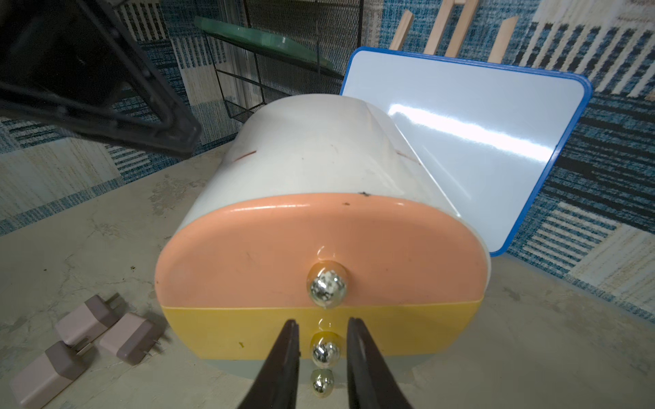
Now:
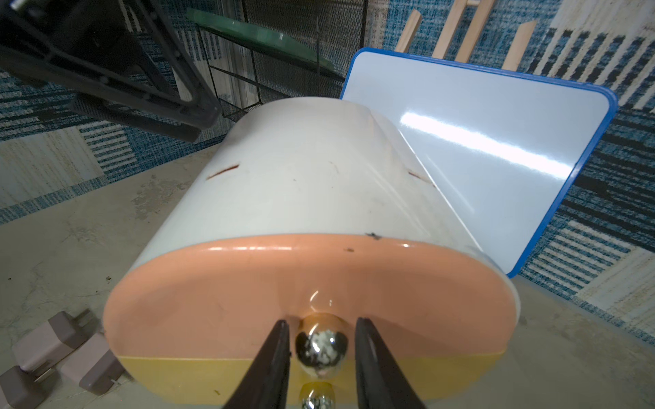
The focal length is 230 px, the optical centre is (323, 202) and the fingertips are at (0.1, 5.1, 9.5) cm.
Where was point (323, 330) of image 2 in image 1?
[328, 270]
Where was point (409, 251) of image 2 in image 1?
[392, 205]
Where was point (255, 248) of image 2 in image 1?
[274, 210]
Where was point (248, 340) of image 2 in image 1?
[271, 288]
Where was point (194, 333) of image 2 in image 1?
[227, 282]
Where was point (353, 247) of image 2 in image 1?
[349, 202]
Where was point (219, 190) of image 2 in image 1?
[242, 169]
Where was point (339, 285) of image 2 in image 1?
[340, 233]
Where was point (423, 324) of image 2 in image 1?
[408, 272]
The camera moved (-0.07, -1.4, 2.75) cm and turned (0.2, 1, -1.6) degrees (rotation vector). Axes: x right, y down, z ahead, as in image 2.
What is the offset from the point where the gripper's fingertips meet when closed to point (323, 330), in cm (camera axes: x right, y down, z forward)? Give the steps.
Same point in image 1: (328, 270)
Lens distortion: small
With the camera's turn undone = (328, 270) rotated by (-0.2, -1, 1.6) degrees = (322, 271)
Parallax in y = 271 - 330 = -59 px
Pixels from centre = 271 - 202 = 69 px
Depth = (focal length * move down - pixels from centre * move ahead) / parallax = (230 * (-1.4) - 69 * 2.75) / (-59) = (-322 - 189.75) / (-59) = -511.75 / (-59) = 8.7 cm
Right of the camera ≈ 0.0 cm
Down from the camera ≈ 4.5 cm
Offset = (right, down, depth) - fingertips = (0.0, 4.5, 8.7) - (0.1, 5.1, 9.5) = (-0.1, -0.6, -0.8) cm
Between the fingers? yes
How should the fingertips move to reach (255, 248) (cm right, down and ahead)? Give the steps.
Same point in image 1: (274, 210)
Lens distortion: small
With the camera's turn undone = (274, 210) rotated by (-0.2, -1, 1.6) degrees = (270, 209)
Parallax in y = 209 - 248 = -39 px
Pixels from centre = 209 - 202 = 7 px
Depth = (focal length * move down - pixels from centre * move ahead) / parallax = (230 * (-1.4) - 7 * 2.75) / (-39) = (-322 - 19.25) / (-39) = -341.25 / (-39) = 8.8 cm
Right of the camera = (x - centre x) * depth / focal length = (255 - 323) * 8.8 / 230 = -2.6 cm
Down from the camera = (y - centre y) * depth / focal length = (248 - 202) * 8.8 / 230 = 1.8 cm
Offset = (right, down, depth) - fingertips = (-2.6, 1.8, 8.8) - (0.1, 5.1, 9.5) = (-2.7, -3.3, -0.7) cm
Between the fingers? no
